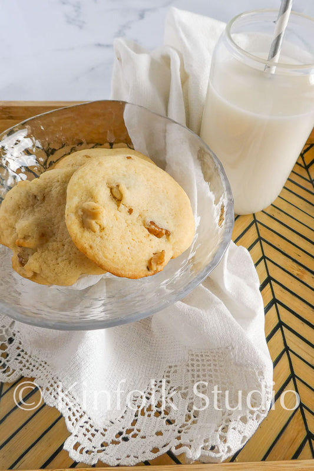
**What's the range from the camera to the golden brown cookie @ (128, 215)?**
Close to 377 millimetres.

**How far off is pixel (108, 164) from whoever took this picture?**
The depth is 388 millimetres.

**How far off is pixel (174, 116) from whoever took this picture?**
Its depth is about 453 millimetres.

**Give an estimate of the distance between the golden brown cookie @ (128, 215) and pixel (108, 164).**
I'd say 33 millimetres.

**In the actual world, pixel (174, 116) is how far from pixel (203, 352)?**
About 154 millimetres, straight-line.

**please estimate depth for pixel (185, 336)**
Somewhere near 402 millimetres.

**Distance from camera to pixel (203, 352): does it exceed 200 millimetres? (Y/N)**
Y

